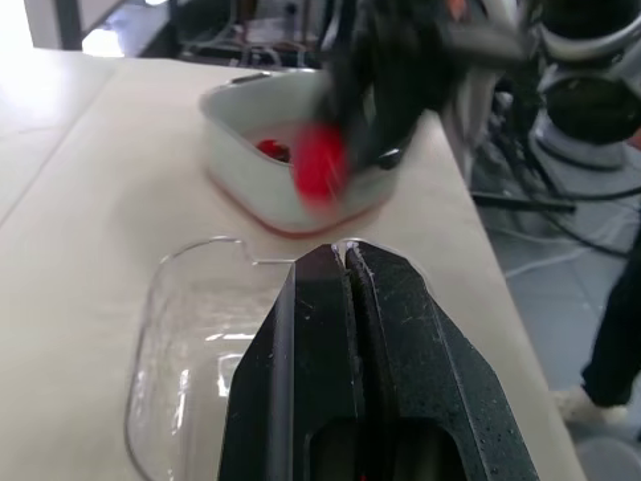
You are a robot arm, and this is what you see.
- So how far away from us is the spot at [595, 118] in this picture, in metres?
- 0.332 metres
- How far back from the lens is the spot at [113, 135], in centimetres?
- 50.1 centimetres
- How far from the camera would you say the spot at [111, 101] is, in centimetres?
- 55.3 centimetres
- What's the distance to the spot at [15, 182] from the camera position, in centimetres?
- 42.6 centimetres
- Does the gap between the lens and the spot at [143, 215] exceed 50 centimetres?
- no
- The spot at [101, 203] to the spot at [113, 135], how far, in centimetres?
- 11.4 centimetres
